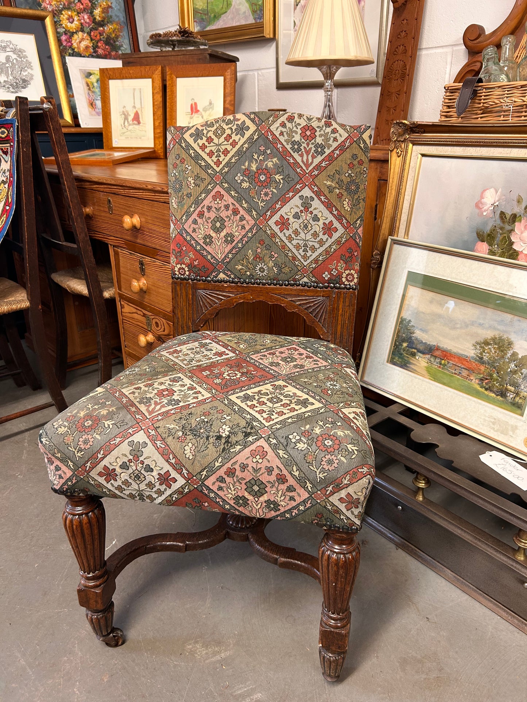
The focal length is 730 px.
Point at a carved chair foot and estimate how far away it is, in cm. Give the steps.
Position in the image: (336, 597)
Endpoints: (331, 682), (341, 531)
Span in the image = √((341 - 331)² + (682 - 531)²) = 151 px
Real span ≈ 29.0 cm
Depth = focal length × real span / span in the image = 730 × 29.0 / 151 = 140.2 cm
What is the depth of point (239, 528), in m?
1.774
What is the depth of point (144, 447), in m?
1.375
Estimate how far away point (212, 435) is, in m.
1.378
